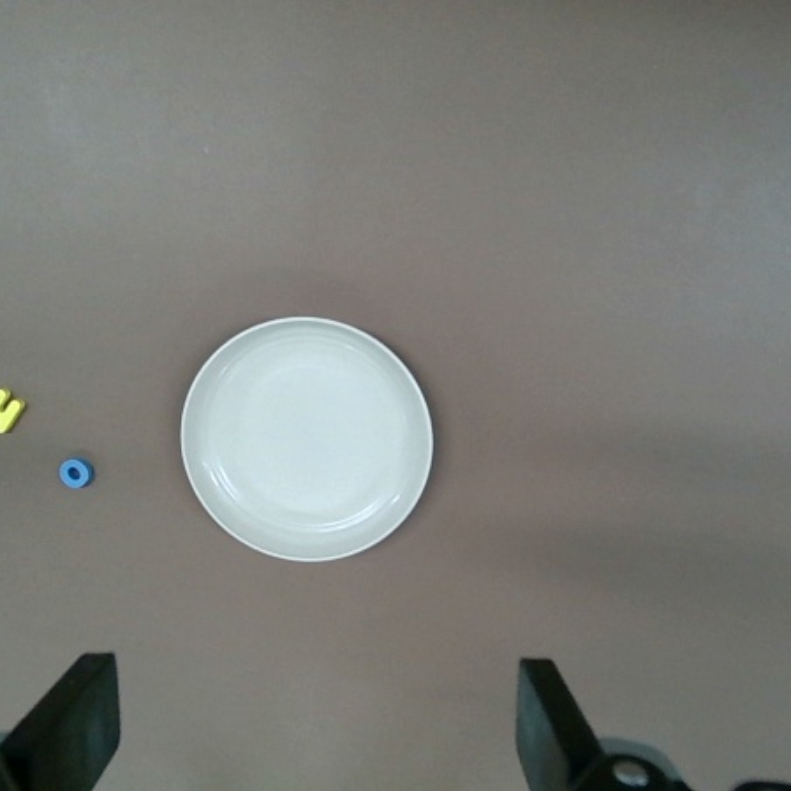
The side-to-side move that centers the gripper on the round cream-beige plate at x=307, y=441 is 4 cm to the left.
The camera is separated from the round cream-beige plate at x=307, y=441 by 56 cm.
